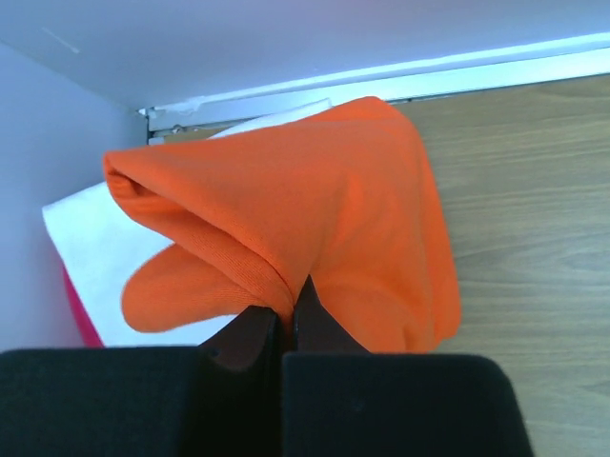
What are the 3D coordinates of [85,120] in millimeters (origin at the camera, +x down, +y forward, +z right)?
(-108, 355, -214)

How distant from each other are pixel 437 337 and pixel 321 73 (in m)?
0.246

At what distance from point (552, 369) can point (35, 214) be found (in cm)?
42.6

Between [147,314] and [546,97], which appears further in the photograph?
[546,97]

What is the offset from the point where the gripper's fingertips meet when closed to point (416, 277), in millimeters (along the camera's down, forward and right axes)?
(8, 79, 73)

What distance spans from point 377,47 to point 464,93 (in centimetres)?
8.1

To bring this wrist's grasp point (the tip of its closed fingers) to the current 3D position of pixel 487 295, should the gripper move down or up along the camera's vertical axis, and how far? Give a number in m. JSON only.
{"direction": "down", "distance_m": 0.031}

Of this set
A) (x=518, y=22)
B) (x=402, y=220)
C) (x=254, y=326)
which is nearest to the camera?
(x=254, y=326)

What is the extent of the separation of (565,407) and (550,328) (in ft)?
0.192

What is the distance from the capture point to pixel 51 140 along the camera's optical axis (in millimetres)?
320

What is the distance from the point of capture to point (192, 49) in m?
0.299

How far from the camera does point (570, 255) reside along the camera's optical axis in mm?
280

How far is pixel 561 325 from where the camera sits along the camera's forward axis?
10.99 inches

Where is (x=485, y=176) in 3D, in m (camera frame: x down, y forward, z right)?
(-0.045, 0.298, 0.143)

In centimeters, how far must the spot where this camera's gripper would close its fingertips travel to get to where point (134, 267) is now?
18.8

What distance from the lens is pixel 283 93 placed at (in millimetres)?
352

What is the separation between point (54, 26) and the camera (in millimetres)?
265

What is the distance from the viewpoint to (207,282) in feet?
0.388

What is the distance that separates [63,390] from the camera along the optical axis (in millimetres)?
31

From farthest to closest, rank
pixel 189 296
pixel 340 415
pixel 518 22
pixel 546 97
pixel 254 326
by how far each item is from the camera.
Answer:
pixel 546 97 > pixel 518 22 > pixel 189 296 > pixel 254 326 > pixel 340 415

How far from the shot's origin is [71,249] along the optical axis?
0.960 feet

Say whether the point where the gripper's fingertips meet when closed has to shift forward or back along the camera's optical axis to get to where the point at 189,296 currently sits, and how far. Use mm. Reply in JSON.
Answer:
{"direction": "back", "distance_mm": 29}

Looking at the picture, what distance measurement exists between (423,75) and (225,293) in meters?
0.281

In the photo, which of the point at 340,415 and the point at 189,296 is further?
the point at 189,296

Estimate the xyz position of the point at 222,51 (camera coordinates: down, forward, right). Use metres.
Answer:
(-0.148, 0.303, -0.069)

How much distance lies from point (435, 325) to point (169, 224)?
0.718 ft

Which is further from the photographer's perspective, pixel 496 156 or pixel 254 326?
pixel 496 156
